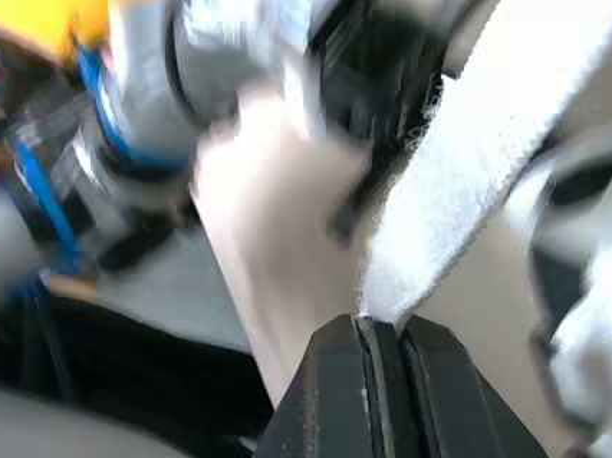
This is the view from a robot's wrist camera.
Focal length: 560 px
**Estimate the camera's range to pixel (410, 445). Measure in centimetres. Tell me briefly.**
Roughly 6.1cm.

**How much distance separates the camera from pixel (138, 33), in centimetres? Tell me briefly.**
Looks like 25.0cm.

**what is distance of pixel (558, 407) to the camera
Measure in centimetres. Tell me briefly.**
17.7cm or so.

**Can you tell if pixel (436, 240) is more than 10cm away from the camera? Write 1 for yes and 0 for no.**
0

**Depth estimate for pixel (158, 180), please. Measure in centimetres. Tell me briefly.**
31.3cm.

**What's the spatial distance between pixel (329, 352) and pixel (158, 180), in centimetres? Tell me briefly.**
Around 25.9cm.

**Distance from camera: which is greater, pixel (329, 352) or pixel (286, 306)? Answer in a sentence.**
Pixel (286, 306) is further away.

